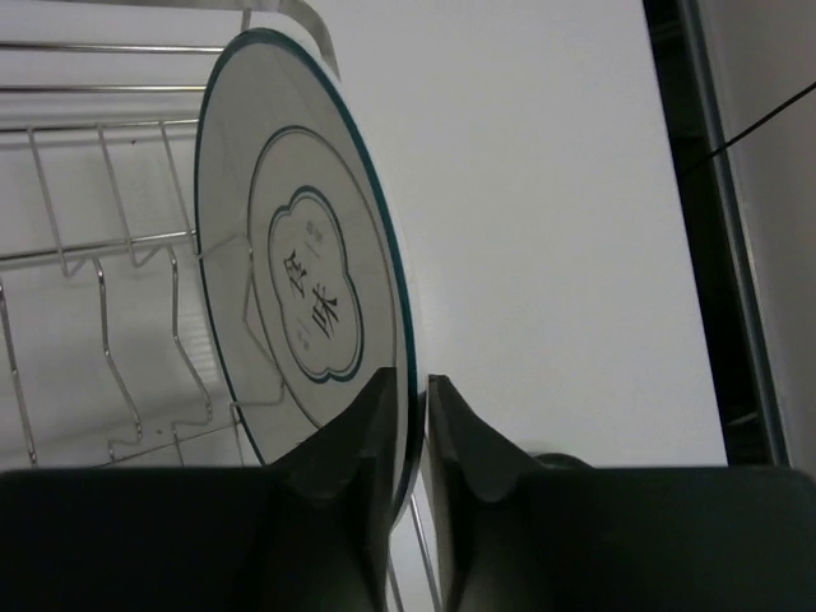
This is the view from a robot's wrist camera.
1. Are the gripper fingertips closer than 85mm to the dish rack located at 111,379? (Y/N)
N
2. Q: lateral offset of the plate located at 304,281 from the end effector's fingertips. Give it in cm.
4.2cm to the left
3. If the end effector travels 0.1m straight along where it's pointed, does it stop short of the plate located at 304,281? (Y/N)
N
